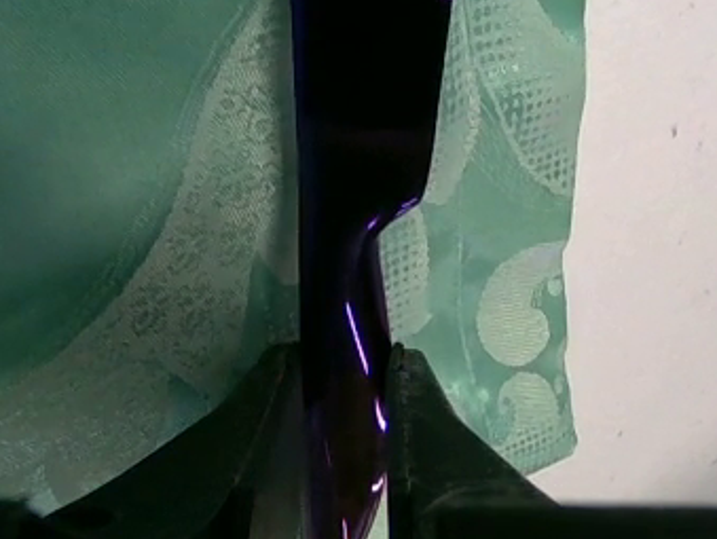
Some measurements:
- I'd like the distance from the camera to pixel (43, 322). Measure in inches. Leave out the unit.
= 4.3
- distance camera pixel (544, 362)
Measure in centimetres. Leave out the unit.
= 20.1
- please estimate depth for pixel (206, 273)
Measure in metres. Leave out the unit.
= 0.124
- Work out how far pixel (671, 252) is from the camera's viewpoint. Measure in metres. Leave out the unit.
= 0.236
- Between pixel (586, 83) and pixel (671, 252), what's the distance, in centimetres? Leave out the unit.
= 9.1
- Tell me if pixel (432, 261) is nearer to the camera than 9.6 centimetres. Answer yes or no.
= No
